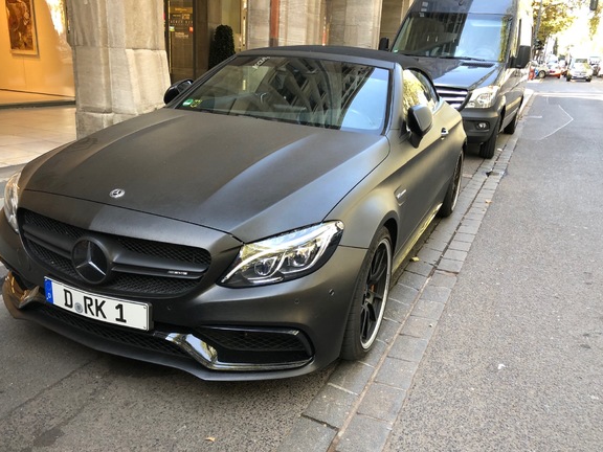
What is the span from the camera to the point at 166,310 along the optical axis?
2392 mm

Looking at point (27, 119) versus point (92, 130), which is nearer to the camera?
point (92, 130)

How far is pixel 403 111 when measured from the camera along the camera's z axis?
12.3 feet

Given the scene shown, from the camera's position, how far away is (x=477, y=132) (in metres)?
8.40

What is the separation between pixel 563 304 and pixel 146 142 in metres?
3.16

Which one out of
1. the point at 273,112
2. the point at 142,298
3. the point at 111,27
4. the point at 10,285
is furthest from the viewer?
the point at 111,27

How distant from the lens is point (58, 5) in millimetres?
13288

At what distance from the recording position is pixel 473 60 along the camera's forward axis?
29.5ft

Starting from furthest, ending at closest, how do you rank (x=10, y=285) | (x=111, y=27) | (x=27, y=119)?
(x=27, y=119) > (x=111, y=27) > (x=10, y=285)

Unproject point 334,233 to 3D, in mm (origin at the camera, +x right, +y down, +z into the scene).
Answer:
(153, 37, 2570)

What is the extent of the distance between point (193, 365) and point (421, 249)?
3084mm

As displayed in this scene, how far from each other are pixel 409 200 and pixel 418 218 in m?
0.47

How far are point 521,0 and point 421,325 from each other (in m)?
8.90

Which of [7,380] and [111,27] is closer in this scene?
[7,380]

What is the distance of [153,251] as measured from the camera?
2.42 m

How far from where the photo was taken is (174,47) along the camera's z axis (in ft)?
52.2

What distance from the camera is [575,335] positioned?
12.0 feet

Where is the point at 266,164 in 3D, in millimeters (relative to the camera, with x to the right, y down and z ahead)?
(-184, -321, 2880)

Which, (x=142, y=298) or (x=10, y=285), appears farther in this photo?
(x=10, y=285)

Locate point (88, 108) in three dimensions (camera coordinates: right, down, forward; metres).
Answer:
(-2.92, -1.61, 7.50)

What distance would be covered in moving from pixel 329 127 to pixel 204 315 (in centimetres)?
165

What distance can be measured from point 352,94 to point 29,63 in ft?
42.4

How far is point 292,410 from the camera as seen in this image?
2.69 metres
